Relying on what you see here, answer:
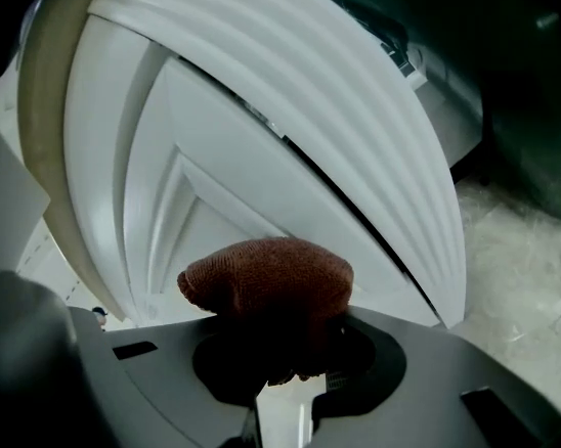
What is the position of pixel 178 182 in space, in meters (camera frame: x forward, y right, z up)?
(0.074, -0.054, 0.022)

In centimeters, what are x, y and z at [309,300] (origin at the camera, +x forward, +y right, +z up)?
(8.1, 1.6, -4.3)

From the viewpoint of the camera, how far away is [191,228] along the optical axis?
0.094m

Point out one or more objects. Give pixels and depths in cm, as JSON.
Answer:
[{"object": "cloth", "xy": [270, 278], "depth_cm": 8.0}]

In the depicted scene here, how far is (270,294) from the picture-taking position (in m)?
0.080

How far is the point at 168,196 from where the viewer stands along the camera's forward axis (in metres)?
0.079

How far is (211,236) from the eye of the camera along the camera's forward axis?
96 mm

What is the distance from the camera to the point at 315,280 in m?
0.079

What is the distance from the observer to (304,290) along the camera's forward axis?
0.080m

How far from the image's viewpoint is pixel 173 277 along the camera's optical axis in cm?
13.6

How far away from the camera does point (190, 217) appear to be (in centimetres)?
9.0
